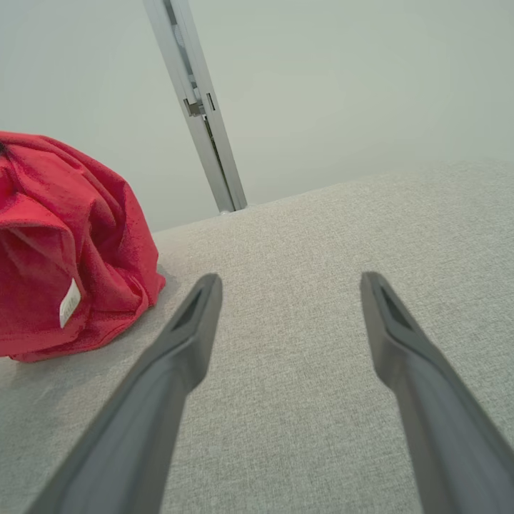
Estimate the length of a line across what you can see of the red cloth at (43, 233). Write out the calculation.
Physical size ≈ 18.1 cm
Edges: (11, 133), (81, 351)
Size in the image = √((81 - 11)² + (351 - 133)²) = 229 px
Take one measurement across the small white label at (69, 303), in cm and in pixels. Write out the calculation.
Physical size ≈ 3.0 cm
Edges: (60, 323), (77, 287)
Size in the image = √((77 - 60)² + (323 - 287)²) = 40 px
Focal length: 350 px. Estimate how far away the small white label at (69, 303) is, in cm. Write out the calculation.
Depth = focal length · physical size / size in the image = 350 · 3.0 / 40 = 26.2 cm
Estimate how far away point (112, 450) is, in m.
0.06
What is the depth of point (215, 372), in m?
0.26
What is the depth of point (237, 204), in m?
0.86
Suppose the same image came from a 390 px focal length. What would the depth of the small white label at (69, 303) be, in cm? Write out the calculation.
Depth = focal length · physical size / size in the image = 390 · 3.0 / 40 = 29.2 cm
